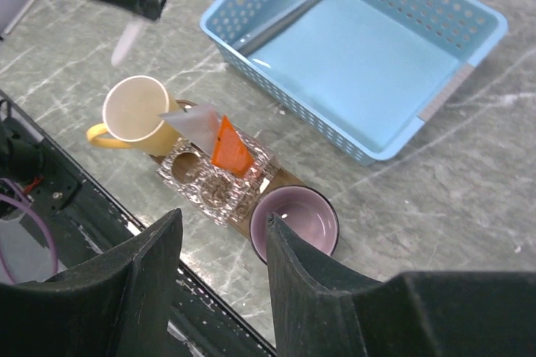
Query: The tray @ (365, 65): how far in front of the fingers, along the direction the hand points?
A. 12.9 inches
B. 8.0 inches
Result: A
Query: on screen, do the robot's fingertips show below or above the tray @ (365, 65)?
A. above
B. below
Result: B
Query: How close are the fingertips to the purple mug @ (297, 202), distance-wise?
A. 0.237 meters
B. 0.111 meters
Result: A
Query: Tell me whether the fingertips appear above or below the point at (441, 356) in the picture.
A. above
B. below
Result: A
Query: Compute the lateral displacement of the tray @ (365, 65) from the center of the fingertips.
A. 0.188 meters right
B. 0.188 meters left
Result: A
